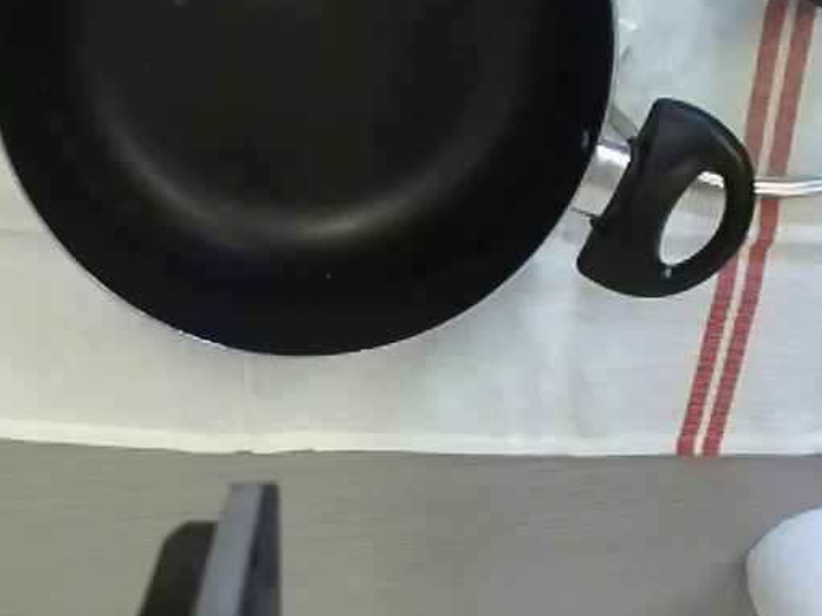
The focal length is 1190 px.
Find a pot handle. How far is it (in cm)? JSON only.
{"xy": [686, 146], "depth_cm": 47.7}
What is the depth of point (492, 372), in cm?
64.3
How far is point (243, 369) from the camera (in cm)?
63.4
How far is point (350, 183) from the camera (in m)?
0.590
